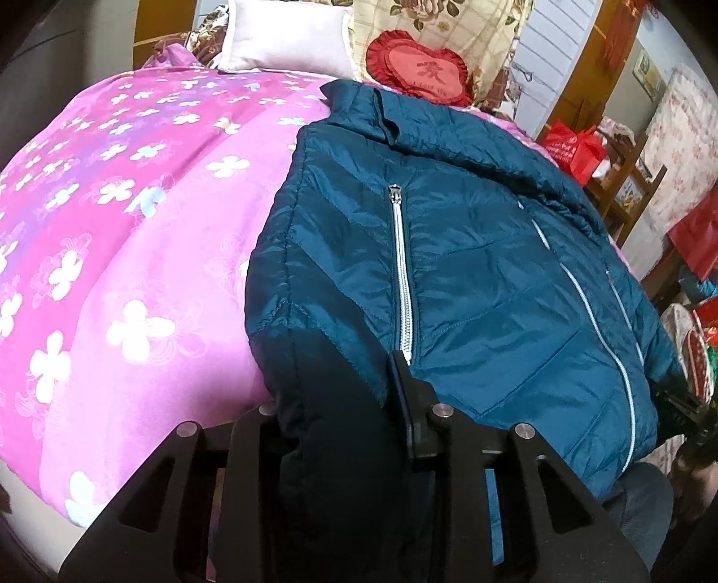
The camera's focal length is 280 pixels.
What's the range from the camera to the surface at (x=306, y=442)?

72 millimetres

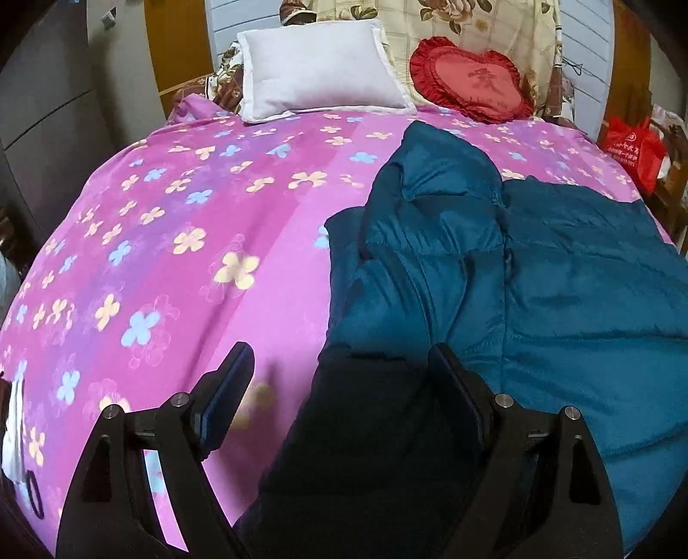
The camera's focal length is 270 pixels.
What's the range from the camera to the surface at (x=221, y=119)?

547 millimetres

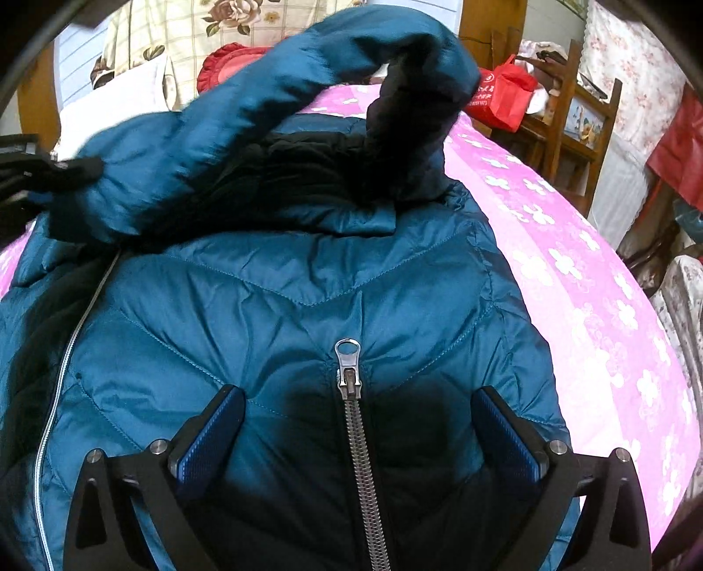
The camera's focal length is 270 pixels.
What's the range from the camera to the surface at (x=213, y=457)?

69 millimetres

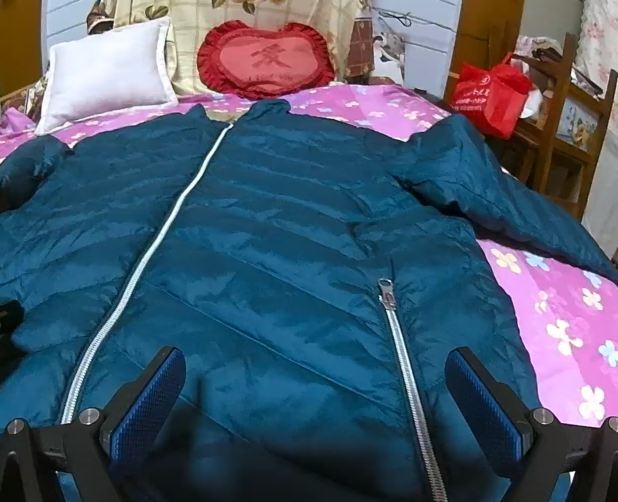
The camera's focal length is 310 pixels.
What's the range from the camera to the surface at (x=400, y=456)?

116 millimetres

